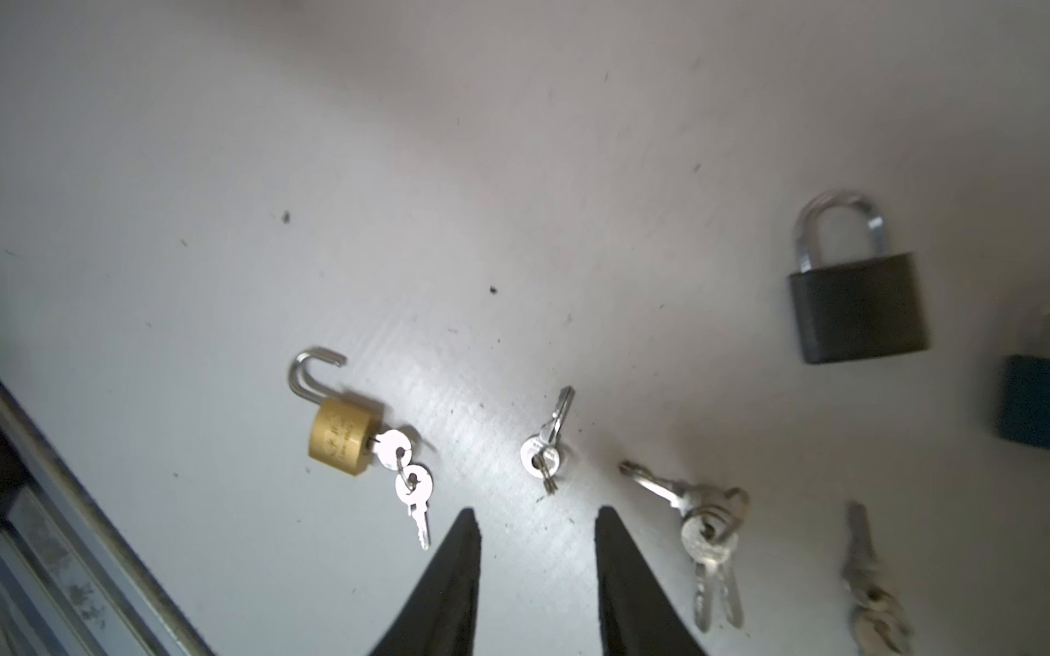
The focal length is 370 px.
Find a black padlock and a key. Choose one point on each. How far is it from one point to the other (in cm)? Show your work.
Black padlock: pixel (858, 308), depth ≈ 11.3 cm
Key: pixel (413, 488), depth ≈ 15.3 cm
Difference in the image plane ≈ 16.5 cm
Depth difference = 15.3 − 11.3 = 4.0 cm
Straight-line distance = √(difference in the image plane² + depth difference²) = √(16.5² + 4.0²) = 17.0 cm
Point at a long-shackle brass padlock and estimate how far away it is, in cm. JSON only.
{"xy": [344, 425], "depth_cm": 15.1}
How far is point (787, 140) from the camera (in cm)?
12.8
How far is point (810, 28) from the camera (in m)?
0.127
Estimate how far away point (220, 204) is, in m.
0.179
